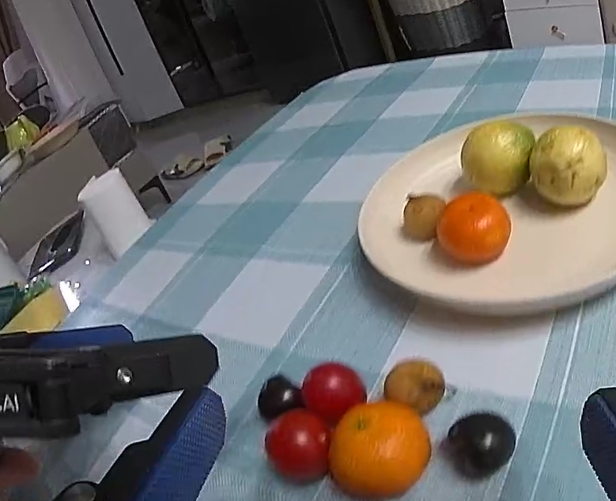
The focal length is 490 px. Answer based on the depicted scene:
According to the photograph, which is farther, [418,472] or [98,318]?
[98,318]

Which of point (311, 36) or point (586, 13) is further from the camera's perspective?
point (311, 36)

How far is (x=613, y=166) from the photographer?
0.29 m

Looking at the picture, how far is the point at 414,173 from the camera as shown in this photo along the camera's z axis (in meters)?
0.36

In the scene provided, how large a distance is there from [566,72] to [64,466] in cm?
61.5

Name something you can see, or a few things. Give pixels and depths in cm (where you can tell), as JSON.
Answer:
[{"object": "cream plate", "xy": [587, 267]}, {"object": "small brown fruit", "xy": [414, 385], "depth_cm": 20.8}, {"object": "dark plum", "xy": [278, 397], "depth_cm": 22.9}]

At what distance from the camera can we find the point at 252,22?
2317mm

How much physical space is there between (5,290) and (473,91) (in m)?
0.72

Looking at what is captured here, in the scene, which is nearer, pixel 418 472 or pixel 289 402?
pixel 418 472

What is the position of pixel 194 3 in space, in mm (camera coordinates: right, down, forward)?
(-731, -1450, 2582)

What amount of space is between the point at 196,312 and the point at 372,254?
16.3 cm

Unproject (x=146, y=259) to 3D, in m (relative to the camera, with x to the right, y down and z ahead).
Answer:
(-0.169, 0.009, 0.488)

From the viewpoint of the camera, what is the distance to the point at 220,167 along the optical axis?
0.61 m

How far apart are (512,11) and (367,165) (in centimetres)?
159.5

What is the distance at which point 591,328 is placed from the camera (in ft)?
0.69

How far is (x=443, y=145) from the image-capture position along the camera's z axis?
372 millimetres

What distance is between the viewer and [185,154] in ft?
8.07

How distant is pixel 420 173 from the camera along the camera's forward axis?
362 millimetres
